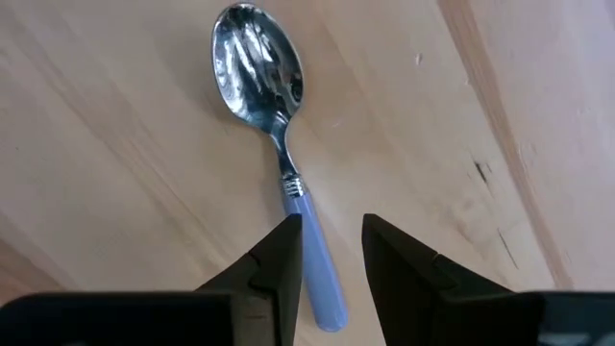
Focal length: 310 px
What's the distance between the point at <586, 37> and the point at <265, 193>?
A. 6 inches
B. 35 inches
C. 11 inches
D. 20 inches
A
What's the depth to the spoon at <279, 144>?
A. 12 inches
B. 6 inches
B
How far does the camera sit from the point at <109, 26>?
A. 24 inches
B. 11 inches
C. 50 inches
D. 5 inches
D
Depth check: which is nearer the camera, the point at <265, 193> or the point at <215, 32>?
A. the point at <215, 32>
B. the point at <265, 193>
A
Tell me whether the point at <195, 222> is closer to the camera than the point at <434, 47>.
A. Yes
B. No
B
